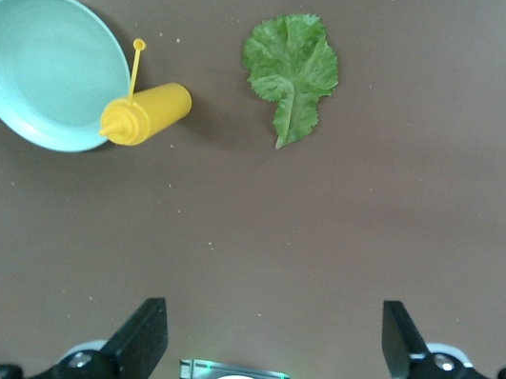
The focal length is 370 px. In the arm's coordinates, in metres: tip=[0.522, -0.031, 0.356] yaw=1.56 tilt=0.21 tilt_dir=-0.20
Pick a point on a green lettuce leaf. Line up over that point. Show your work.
Green lettuce leaf: at (293, 73)
Where the gripper would land: (302, 135)
Error right in the image ≈ -0.010 m
Error up in the image ≈ 0.083 m
Image right, in the arm's axes = (cos(yaw), sin(yaw)) = (cos(1.56), sin(1.56)) = (0.011, 1.000)
Image up, in the arm's axes = (-sin(yaw), cos(yaw)) = (-1.000, 0.011)
Move = error right * image right + error up * image up = -0.010 * (0.011, 1.000) + 0.083 * (-1.000, 0.011) = (-0.083, -0.009) m
Target = tip + move = (0.522, -0.031) + (-0.083, -0.009) = (0.439, -0.040) m
Distance to move = sqrt((-0.083)^2 + (-0.009)^2) = 0.083 m
Lined up before moving (within 0.02 m)? 0.083 >= 0.02, so no
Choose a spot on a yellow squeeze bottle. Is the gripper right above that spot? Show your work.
Yellow squeeze bottle: at (143, 115)
Where the gripper would land: (302, 135)
Error right in the image ≈ -0.152 m
Error up in the image ≈ 0.051 m
Image right, in the arm's axes = (cos(yaw), sin(yaw)) = (cos(1.56), sin(1.56)) = (0.011, 1.000)
Image up, in the arm's axes = (-sin(yaw), cos(yaw)) = (-1.000, 0.011)
Move = error right * image right + error up * image up = -0.152 * (0.011, 1.000) + 0.051 * (-1.000, 0.011) = (-0.053, -0.151) m
Target = tip + move = (0.522, -0.031) + (-0.053, -0.151) = (0.469, -0.182) m
Distance to move = sqrt((-0.053)^2 + (-0.151)^2) = 0.160 m
Lined up (within 0.02 m)? 0.160 >= 0.02, so no
